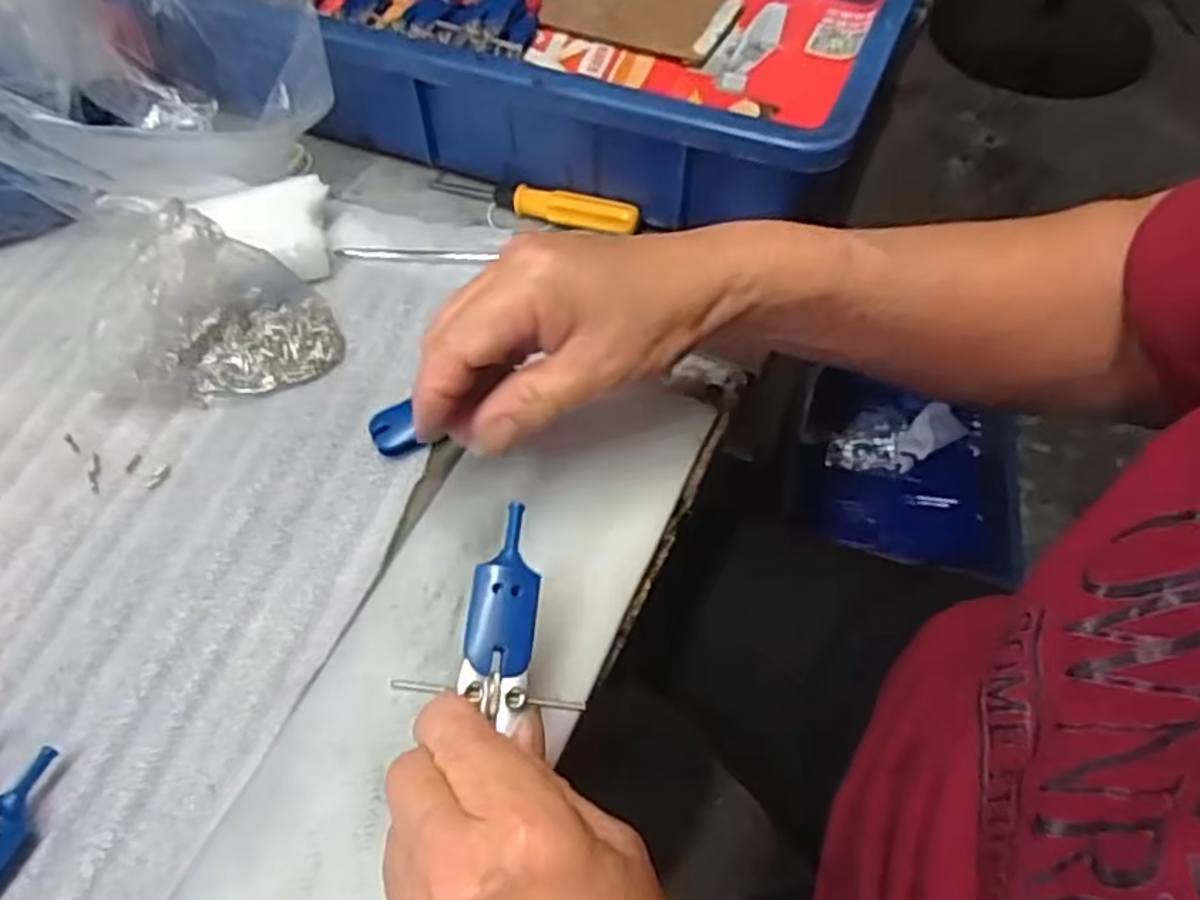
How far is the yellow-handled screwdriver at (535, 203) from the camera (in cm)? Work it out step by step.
Edges: (433, 189), (642, 219)
True span across the line of sight ≈ 11.5 cm
Apparent span = √((642 − 433)² + (219 − 189)²) = 211 px
Focal length ≈ 790 px
Depth = focal length × true span / apparent span = 790 × 11.5 / 211 = 43.1 cm
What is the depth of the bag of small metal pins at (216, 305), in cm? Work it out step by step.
Edges: (87, 343), (346, 343)
True span across the line of sight ≈ 11.5 cm
Apparent span = 346 − 87 = 259 px
Depth = focal length × true span / apparent span = 790 × 11.5 / 259 = 35.1 cm
